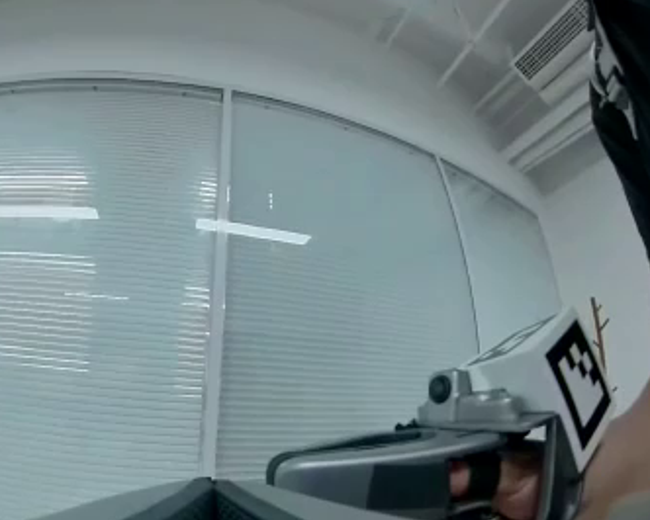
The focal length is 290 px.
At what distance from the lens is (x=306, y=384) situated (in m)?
0.842

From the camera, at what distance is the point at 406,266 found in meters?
1.248

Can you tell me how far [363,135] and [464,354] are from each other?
106.9 centimetres

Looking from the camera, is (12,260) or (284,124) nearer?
(12,260)

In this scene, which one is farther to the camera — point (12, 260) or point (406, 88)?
point (406, 88)

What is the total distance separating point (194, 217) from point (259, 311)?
0.366 metres

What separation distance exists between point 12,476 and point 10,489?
0.042 m

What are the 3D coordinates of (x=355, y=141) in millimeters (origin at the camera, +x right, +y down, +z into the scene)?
(157, -547, 1452)

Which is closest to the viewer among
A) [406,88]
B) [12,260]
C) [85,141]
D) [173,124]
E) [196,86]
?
[12,260]

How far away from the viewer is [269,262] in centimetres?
95.0

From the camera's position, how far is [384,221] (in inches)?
50.99

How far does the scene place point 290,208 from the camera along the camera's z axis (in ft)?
3.571

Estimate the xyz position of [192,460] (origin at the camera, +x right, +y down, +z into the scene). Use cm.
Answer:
(-31.4, 52.4, 59.8)

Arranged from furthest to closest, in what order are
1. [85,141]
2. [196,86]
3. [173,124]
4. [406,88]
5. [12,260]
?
[406,88], [196,86], [173,124], [85,141], [12,260]

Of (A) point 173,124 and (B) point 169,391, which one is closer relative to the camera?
(B) point 169,391

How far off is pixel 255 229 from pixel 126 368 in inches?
23.62

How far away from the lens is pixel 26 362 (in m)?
0.466

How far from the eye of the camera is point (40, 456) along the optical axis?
1.275 feet

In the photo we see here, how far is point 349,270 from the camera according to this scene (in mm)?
1096

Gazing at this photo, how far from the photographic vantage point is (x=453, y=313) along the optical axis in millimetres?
1288

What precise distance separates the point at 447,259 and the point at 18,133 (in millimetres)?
1812

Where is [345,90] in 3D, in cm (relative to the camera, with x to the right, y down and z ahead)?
(15.3, -90.0, 162.0)

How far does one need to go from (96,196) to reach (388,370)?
44.36 inches
